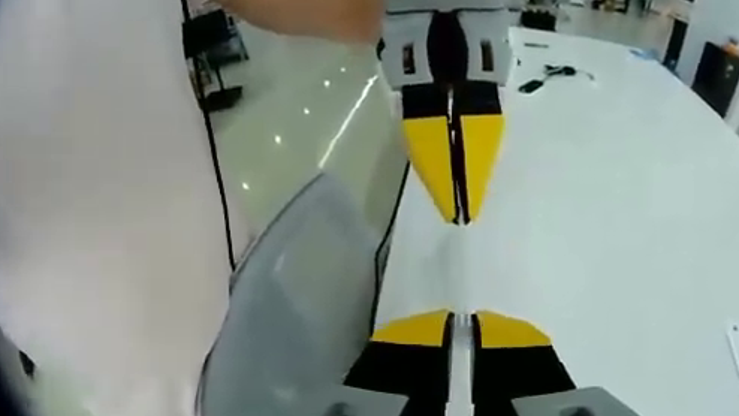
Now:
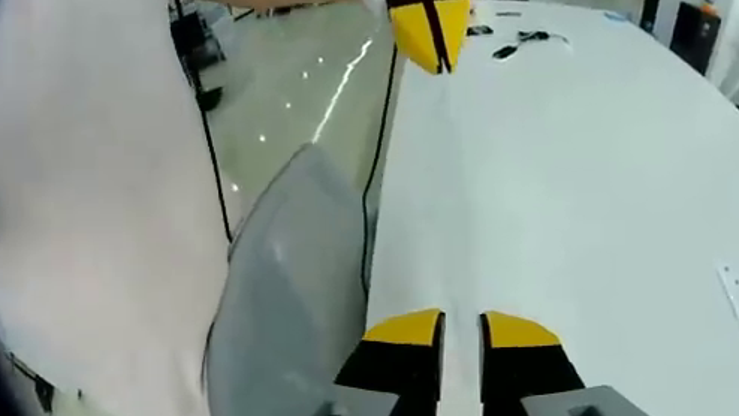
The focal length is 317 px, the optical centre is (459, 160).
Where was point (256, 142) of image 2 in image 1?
[272, 144]
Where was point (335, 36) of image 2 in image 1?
[360, 48]
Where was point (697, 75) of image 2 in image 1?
[718, 119]
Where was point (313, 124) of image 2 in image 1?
[328, 138]
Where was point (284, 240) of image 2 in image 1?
[291, 271]
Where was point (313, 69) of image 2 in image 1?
[335, 78]
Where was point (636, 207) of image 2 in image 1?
[651, 260]
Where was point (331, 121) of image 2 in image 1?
[346, 137]
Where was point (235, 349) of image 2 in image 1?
[232, 378]
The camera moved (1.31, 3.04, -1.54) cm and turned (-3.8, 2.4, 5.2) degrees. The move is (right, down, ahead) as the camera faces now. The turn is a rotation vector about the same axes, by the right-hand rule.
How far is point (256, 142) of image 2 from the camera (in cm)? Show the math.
Match in image 1: (272, 144)
Lens distortion: too large to triangulate
Depth by eye ≈ 217.0 cm
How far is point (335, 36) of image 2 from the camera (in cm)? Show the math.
Match in image 1: (360, 48)
Lens distortion: too large to triangulate
Depth by eye ≈ 383.3 cm
